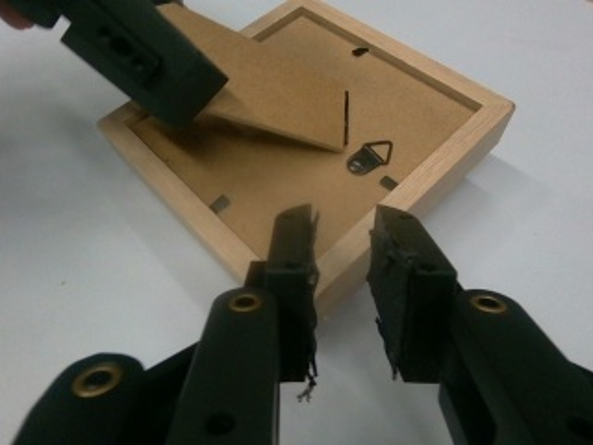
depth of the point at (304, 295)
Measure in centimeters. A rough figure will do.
About 7 centimeters from the camera.
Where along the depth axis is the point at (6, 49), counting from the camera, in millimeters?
The depth is 254 millimeters.
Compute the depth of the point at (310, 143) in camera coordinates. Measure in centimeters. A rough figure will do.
The camera is 15 centimeters from the point at (310, 143).
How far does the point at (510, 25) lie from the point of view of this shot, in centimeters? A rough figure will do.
I'd estimate 26 centimeters.
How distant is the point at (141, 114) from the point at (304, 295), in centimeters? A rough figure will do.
13 centimeters
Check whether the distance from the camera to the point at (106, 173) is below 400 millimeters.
Yep
